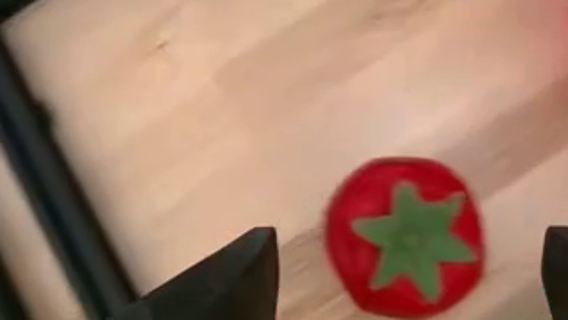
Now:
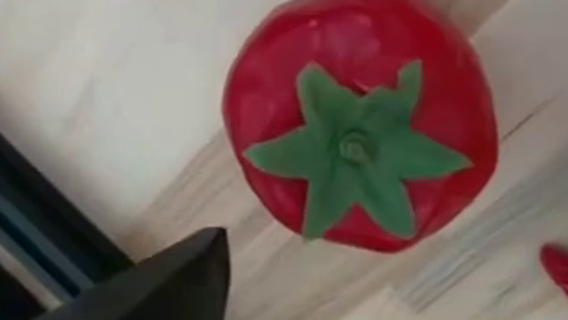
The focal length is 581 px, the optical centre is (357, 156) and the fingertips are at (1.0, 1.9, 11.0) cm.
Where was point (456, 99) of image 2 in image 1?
[470, 227]
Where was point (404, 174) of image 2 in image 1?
[440, 258]
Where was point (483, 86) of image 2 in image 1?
[481, 228]
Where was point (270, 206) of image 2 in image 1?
[344, 269]
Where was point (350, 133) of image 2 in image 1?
[412, 227]
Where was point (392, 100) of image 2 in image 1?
[444, 209]
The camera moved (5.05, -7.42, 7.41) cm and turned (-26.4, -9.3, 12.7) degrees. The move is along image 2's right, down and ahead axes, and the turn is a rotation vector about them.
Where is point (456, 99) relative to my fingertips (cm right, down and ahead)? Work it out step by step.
Match in image 1: (470, 227)
Lens distortion: small
With the camera's turn undone = (470, 227) rotated by (26.4, 9.3, -12.7) degrees = (566, -93)
Disparity in y = -93 - 99 = -192 px
Pixels from centre = -93 - 156 = -249 px
Depth = (focal length × move down - pixels from centre × move ahead) / disparity = (581 × (-7.42) - (-249) × 7.41) / (-192) = (-4311.02 - (-1845.09)) / (-192) = -2465.93 / (-192) = 12.8 cm
Right of the camera = (x - centre x) × depth / focal length = (456 - 357) × 12.8 / 581 = 2.2 cm
Down from the camera = (y - centre y) × depth / focal length = (99 - 156) × 12.8 / 581 = -1.3 cm
Offset = (right, down, depth) - fingertips = (2.2, -1.3, 12.8) - (1.0, 1.9, 11.0) = (1.2, -3.2, 1.8) cm
Would closing now pinch that exact spot? no
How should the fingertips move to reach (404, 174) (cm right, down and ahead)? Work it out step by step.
Match in image 1: (440, 258)
Lens distortion: small
With the camera's turn undone = (440, 258) rotated by (26.4, 9.3, -12.7) degrees = (536, -50)
Disparity in y = -50 - 174 = -224 px
Pixels from centre = -50 - 156 = -206 px
Depth = (focal length × move down - pixels from centre × move ahead) / disparity = (581 × (-7.42) - (-206) × 7.41) / (-224) = (-4311.02 - (-1526.46)) / (-224) = -2784.56 / (-224) = 12.4 cm
Right of the camera = (x - centre x) × depth / focal length = (404 - 357) × 12.4 / 581 = 1.0 cm
Down from the camera = (y - centre y) × depth / focal length = (174 - 156) × 12.4 / 581 = 0.4 cm
Offset = (right, down, depth) - fingertips = (1.0, 0.4, 12.4) - (1.0, 1.9, 11.0) = (0.0, -1.5, 1.4) cm
Would closing now pinch that exact spot? no
